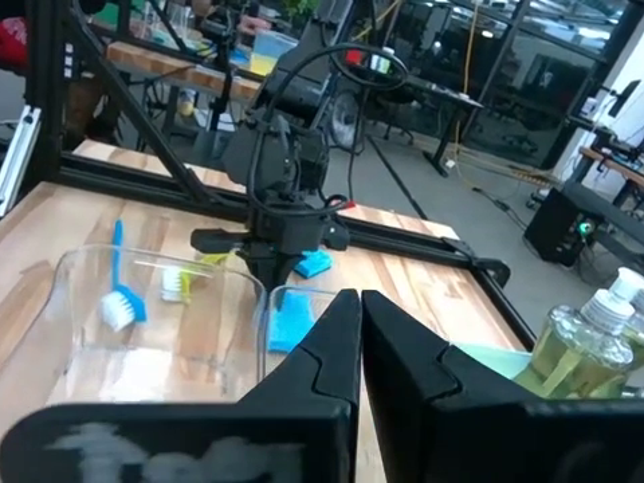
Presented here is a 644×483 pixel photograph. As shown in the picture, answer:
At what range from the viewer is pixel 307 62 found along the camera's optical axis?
0.451 metres

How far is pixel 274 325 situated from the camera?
0.509 metres

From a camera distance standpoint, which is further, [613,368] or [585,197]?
[585,197]

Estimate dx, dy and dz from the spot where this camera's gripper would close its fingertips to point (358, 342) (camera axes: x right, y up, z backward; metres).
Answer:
(-0.006, 0.000, 0.032)

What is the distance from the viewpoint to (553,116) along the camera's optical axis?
4748 mm

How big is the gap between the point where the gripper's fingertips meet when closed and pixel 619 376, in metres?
0.300

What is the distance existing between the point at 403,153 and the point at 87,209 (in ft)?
15.528

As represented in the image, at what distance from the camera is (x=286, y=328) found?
0.514 metres

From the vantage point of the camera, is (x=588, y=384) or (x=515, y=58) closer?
(x=588, y=384)

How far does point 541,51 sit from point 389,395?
5.386m

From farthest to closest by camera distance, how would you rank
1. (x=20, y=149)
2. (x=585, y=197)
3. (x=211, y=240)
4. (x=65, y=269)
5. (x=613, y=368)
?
(x=585, y=197) → (x=20, y=149) → (x=211, y=240) → (x=65, y=269) → (x=613, y=368)

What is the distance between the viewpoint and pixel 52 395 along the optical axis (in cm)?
36.4

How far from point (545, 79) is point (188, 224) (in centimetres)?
503.6

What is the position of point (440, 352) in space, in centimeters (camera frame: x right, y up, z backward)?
(2.0, -1.8, -7.2)

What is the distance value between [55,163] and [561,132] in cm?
531.0

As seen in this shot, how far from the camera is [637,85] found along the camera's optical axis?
4218 mm

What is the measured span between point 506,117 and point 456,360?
534.8cm

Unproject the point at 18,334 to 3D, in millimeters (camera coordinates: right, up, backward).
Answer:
(-280, -86, -403)

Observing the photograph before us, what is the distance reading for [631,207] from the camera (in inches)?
147.80

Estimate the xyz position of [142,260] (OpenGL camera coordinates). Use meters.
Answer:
(-0.182, -0.020, -0.446)

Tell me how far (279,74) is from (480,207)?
165.60 inches

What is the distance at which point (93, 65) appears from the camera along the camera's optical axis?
58.4 cm

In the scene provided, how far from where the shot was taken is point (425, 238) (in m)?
0.855

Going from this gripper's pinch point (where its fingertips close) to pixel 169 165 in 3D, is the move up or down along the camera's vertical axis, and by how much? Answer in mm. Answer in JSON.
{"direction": "up", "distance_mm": 134}

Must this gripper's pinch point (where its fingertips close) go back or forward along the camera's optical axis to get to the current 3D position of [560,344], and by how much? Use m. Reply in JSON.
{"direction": "forward", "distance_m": 0.214}

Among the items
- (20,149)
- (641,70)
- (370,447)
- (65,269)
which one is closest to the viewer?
(65,269)

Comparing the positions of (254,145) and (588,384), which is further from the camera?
(254,145)
